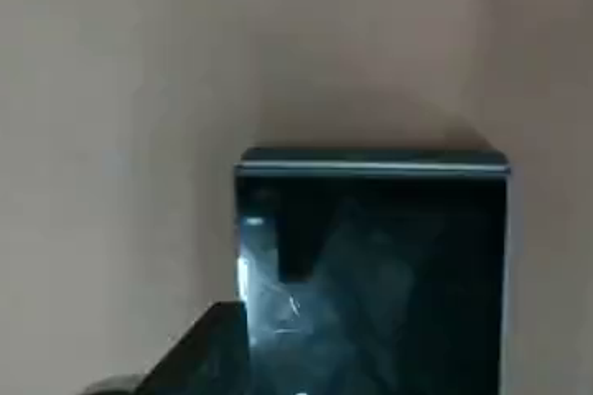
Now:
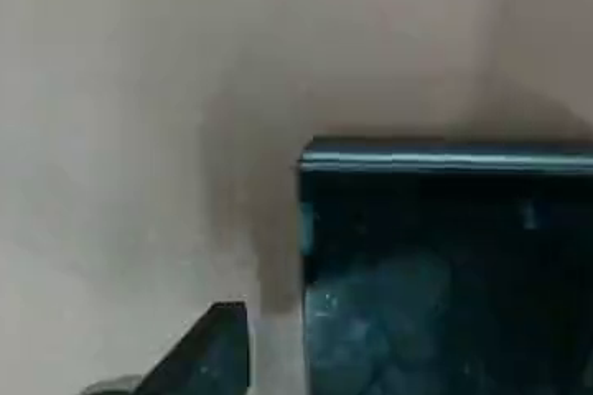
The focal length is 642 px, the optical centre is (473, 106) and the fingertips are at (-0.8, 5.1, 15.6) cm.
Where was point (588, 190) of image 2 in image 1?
[473, 191]
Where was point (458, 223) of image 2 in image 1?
[369, 220]
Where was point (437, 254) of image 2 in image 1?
[353, 247]
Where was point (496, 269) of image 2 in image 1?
[401, 259]
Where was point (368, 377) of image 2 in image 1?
[295, 353]
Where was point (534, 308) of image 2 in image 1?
[433, 292]
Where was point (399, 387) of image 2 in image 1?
[321, 361]
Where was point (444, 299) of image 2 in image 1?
[361, 286]
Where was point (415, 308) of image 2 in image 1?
[337, 294]
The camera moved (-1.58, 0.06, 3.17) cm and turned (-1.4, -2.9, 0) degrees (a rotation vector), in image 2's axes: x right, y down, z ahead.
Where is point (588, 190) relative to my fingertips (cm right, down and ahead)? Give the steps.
In image 1: (473, 191)
Lens distortion: small
With the camera's turn undone = (473, 191) rotated by (1.4, 2.9, 0) degrees = (505, 175)
Shift in x = 505 - 588 = -83 px
Pixels from centre = 505 - 473 = 32 px
Depth = (focal length * move right - pixels from centre * move ahead) / shift = (642 * (-1.58) - 32 * 3.17) / (-83) = (-1014.36 - 101.44) / (-83) = -1115.8 / (-83) = 13.4 cm
Right of the camera = (x - centre x) * depth / focal length = (588 - 473) * 13.4 / 642 = 2.4 cm
Down from the camera = (y - centre y) * depth / focal length = (190 - 106) * 13.4 / 642 = 1.8 cm
From the fingertips = (right, down, depth) - fingertips = (2.4, 1.8, 13.4) - (-0.8, 5.1, 15.6) = (3.2, -3.3, -2.2) cm
If I closed now, would that point be between the fingertips? no
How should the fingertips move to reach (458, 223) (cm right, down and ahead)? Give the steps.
In image 1: (369, 220)
Lens distortion: small
With the camera's turn undone = (369, 220) rotated by (1.4, 2.9, 0) degrees = (402, 203)
Shift in x = 402 - 458 = -56 px
Pixels from centre = 402 - 473 = -71 px
Depth = (focal length * move right - pixels from centre * move ahead) / shift = (642 * (-1.58) - (-71) * 3.17) / (-56) = (-1014.36 - (-225.07)) / (-56) = -789.29 / (-56) = 14.1 cm
Right of the camera = (x - centre x) * depth / focal length = (458 - 473) * 14.1 / 642 = -0.3 cm
Down from the camera = (y - centre y) * depth / focal length = (223 - 106) * 14.1 / 642 = 2.6 cm
From the fingertips = (right, down, depth) - fingertips = (-0.3, 2.6, 14.1) - (-0.8, 5.1, 15.6) = (0.5, -2.5, -1.5) cm
If I closed now, would that point be between the fingertips? no
